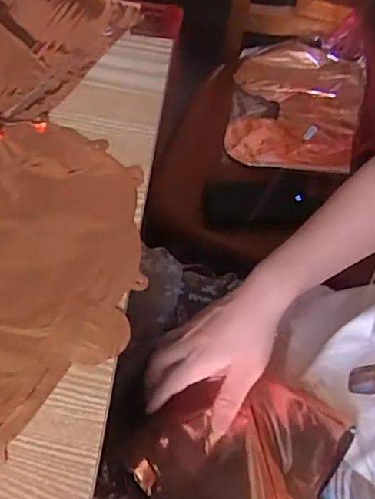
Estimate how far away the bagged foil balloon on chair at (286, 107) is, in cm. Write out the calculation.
Edge pixels: (230, 107), (360, 107)
True size across the line of sight ≈ 21.8 cm
Size in the image = 360 − 230 = 130 px
Focal length ≈ 540 px
Depth = focal length × true size ÷ size in the image = 540 × 21.8 ÷ 130 = 90.6 cm
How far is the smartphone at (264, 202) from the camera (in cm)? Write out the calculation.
Edge pixels: (202, 214), (314, 205)
True size across the line of sight ≈ 17.2 cm
Size in the image = √((314 − 202)² + (214 − 205)²) = 112 px
Depth = focal length × true size ÷ size in the image = 540 × 17.2 ÷ 112 = 82.9 cm
